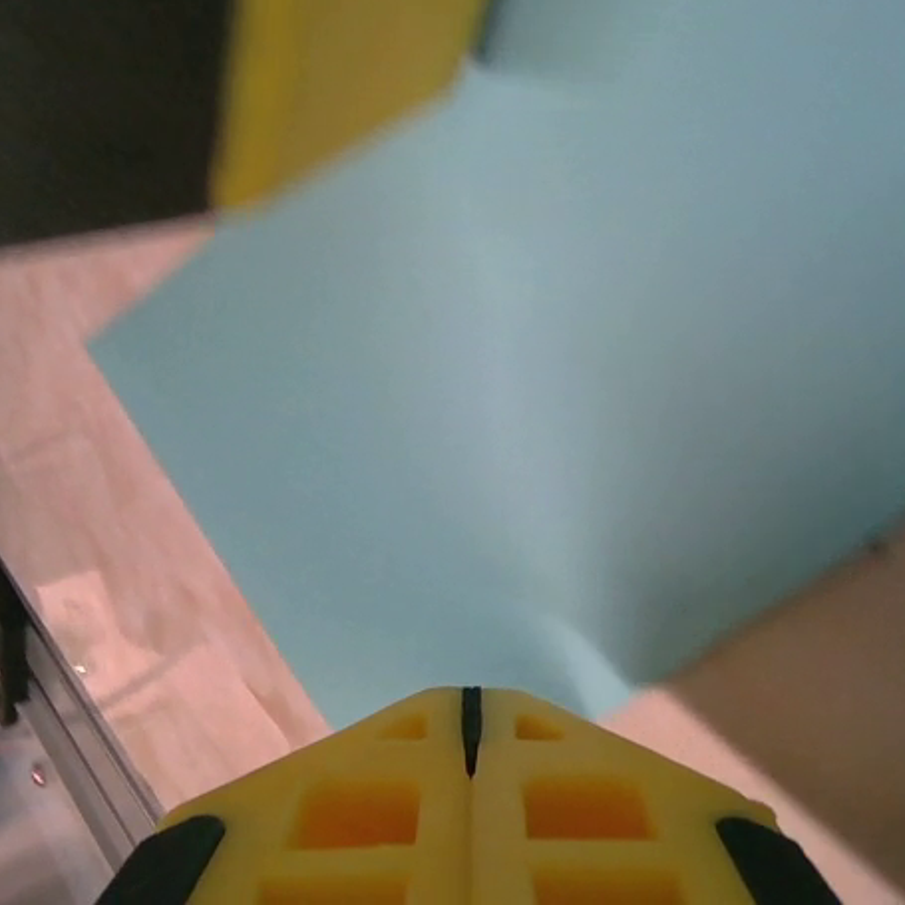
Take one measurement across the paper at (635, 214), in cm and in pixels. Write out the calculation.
Actual span ≈ 7.7 cm
Edge pixels: (502, 14), (856, 546)
Apparent span = √((856 − 502)² + (546 − 14)²) = 639 px
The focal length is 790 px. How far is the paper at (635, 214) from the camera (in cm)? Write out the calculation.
Distance from the camera = focal length × actual span / apparent span = 790 × 7.7 / 639 = 9.5 cm
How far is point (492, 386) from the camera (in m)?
0.113
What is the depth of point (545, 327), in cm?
10.4
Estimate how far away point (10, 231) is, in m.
0.074
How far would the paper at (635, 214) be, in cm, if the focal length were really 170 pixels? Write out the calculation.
Distance from the camera = focal length × actual span / apparent span = 170 × 7.7 / 639 = 2.0 cm
